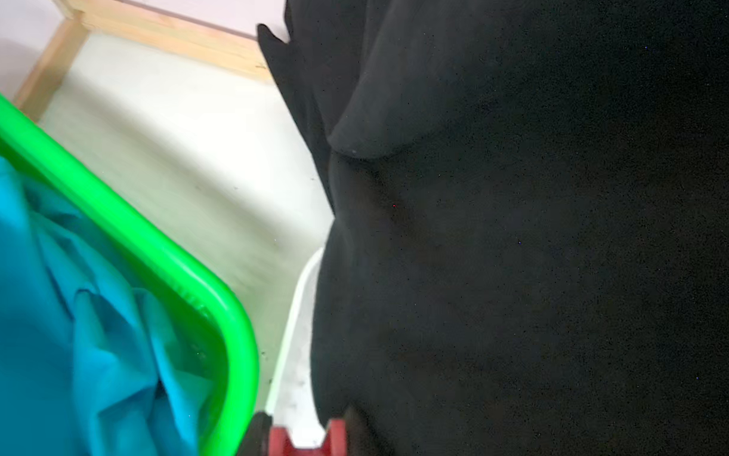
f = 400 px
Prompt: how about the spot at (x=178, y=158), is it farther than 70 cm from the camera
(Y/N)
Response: N

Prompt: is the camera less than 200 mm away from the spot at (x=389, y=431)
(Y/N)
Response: Y

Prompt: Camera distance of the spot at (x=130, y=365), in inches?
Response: about 8.6 in

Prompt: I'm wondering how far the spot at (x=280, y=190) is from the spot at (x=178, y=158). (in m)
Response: about 0.101 m

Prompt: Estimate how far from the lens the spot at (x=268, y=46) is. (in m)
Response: about 0.340 m

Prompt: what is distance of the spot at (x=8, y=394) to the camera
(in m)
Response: about 0.238 m

